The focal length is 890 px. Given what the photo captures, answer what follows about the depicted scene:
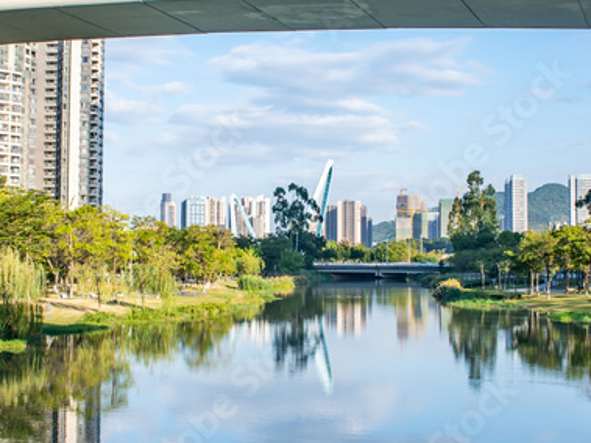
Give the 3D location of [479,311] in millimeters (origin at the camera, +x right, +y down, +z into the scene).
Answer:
(11423, 5536, 55307)

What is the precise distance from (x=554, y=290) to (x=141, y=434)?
64.1m

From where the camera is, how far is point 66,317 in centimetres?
3923

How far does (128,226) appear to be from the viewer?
53.8m

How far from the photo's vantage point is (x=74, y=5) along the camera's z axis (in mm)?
8983

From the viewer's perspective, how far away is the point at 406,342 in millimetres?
35254

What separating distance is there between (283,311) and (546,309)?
15825 millimetres

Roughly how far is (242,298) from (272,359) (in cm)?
3308

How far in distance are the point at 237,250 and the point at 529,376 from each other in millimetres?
56715

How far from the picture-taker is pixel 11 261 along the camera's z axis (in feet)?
103

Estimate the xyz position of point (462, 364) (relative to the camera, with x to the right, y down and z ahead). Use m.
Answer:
(5.14, 4.38, 27.51)

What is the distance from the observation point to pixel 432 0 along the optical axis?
319 inches

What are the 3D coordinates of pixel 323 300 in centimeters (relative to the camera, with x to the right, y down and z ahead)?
(225, 622, 7086)

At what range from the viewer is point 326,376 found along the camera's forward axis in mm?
24929

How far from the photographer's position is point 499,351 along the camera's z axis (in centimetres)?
3081

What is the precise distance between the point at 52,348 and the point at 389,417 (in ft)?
48.3

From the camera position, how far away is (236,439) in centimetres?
1620
